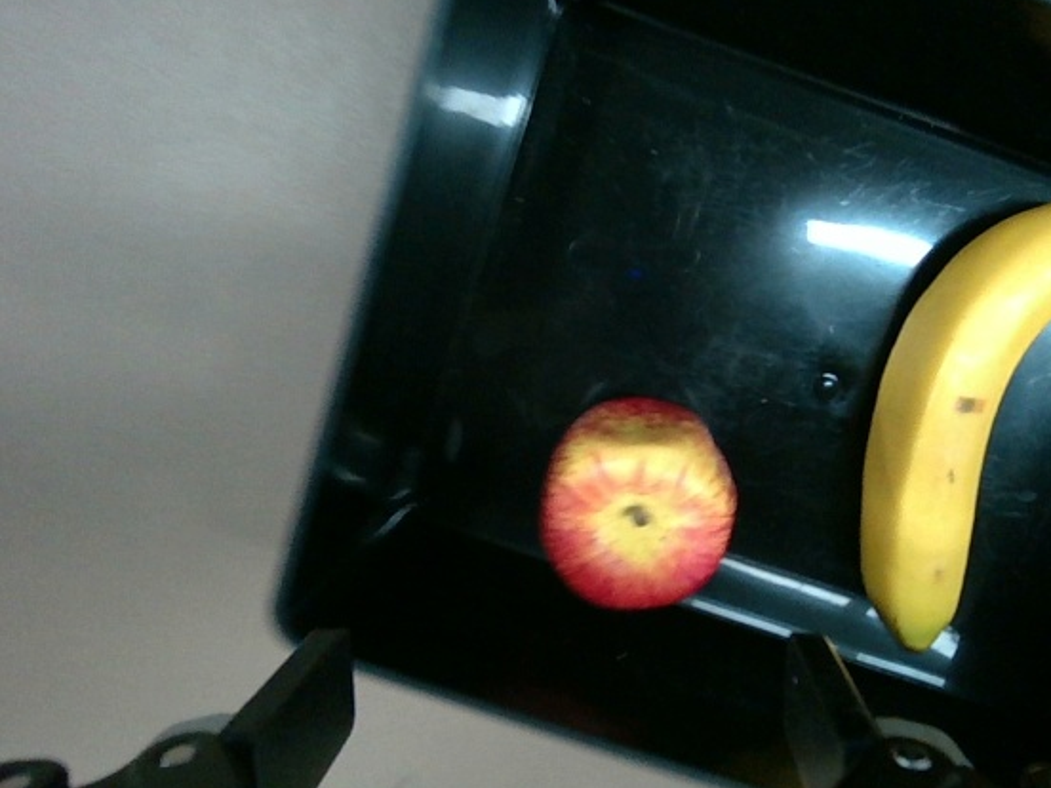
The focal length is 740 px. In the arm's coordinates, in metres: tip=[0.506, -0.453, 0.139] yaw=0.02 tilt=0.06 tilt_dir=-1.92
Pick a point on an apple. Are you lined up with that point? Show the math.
Apple: at (636, 505)
Where the gripper would land: (590, 543)
Gap right in the image ~ 0.016 m
Gap up in the image ~ 0.014 m
Image right, in the arm's axes = (cos(yaw), sin(yaw)) = (cos(0.02), sin(0.02)) = (1.000, 0.020)
Image up, in the arm's axes = (-sin(yaw), cos(yaw)) = (-0.020, 1.000)
Move = gap right * image right + gap up * image up = 0.016 * (1.000, 0.020) + 0.014 * (-0.020, 1.000) = (0.016, 0.014) m
Goal = tip + move = (0.506, -0.453) + (0.016, 0.014) = (0.522, -0.439) m
Length of the move = sqrt(0.016**2 + 0.014**2) = 0.021 m
Lined up (within 0.02 m)? 0.021 >= 0.02, so no
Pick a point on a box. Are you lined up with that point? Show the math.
Box: at (629, 216)
Where the gripper would land: (590, 543)
Gap right in the image ~ 0.014 m
Gap up in the image ~ 0.113 m
Image right, in the arm's axes = (cos(yaw), sin(yaw)) = (cos(0.02), sin(0.02)) = (1.000, 0.020)
Image up, in the arm's axes = (-sin(yaw), cos(yaw)) = (-0.020, 1.000)
Move = gap right * image right + gap up * image up = 0.014 * (1.000, 0.020) + 0.113 * (-0.020, 1.000) = (0.012, 0.113) m
Goal = tip + move = (0.506, -0.453) + (0.012, 0.113) = (0.518, -0.340) m
Length of the move = sqrt(0.012**2 + 0.113**2) = 0.114 m
Lined up (within 0.02 m)? 0.114 >= 0.02, so no
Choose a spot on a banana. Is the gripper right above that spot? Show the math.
Banana: at (951, 425)
Where the gripper would land: (590, 543)
Gap right in the image ~ 0.129 m
Gap up in the image ~ 0.034 m
Image right, in the arm's axes = (cos(yaw), sin(yaw)) = (cos(0.02), sin(0.02)) = (1.000, 0.020)
Image up, in the arm's axes = (-sin(yaw), cos(yaw)) = (-0.020, 1.000)
Move = gap right * image right + gap up * image up = 0.129 * (1.000, 0.020) + 0.034 * (-0.020, 1.000) = (0.128, 0.037) m
Goal = tip + move = (0.506, -0.453) + (0.128, 0.037) = (0.634, -0.416) m
Length of the move = sqrt(0.128**2 + 0.037**2) = 0.133 m
Lined up (within 0.02 m)? 0.133 >= 0.02, so no
